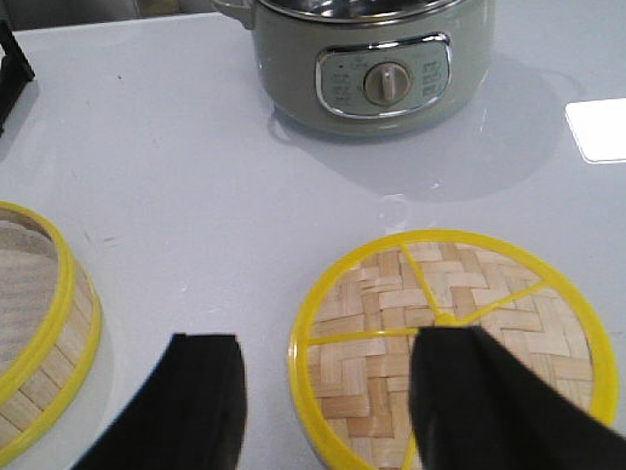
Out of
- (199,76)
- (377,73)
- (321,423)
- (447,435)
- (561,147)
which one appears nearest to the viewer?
(447,435)

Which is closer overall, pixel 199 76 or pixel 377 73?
pixel 377 73

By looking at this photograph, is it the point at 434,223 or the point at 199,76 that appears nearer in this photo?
the point at 434,223

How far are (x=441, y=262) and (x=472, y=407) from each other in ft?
1.237

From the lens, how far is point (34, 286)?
1.562 feet

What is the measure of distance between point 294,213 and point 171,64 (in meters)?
0.299

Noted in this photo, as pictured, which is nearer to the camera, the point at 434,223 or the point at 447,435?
the point at 447,435

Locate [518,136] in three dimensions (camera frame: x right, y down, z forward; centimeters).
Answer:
(20.0, -9.6, 57.8)

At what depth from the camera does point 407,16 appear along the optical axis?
478 millimetres

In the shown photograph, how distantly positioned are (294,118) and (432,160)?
0.463 ft

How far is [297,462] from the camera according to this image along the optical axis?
0.401 metres

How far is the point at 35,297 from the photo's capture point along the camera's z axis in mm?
467

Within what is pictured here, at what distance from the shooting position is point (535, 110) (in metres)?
0.598

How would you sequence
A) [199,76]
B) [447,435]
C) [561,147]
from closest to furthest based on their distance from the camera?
[447,435] < [561,147] < [199,76]

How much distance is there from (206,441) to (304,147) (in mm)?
532

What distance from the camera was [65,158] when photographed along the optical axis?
2.051 ft

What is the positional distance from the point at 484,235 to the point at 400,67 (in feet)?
0.516

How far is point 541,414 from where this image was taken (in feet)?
0.264

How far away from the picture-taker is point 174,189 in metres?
0.578

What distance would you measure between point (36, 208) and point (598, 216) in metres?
0.513

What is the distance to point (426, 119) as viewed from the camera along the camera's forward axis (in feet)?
1.831

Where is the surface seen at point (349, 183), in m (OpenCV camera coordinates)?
(0.034, -0.049, 0.560)

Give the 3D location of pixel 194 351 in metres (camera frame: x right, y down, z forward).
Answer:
(-0.020, 0.020, 0.101)
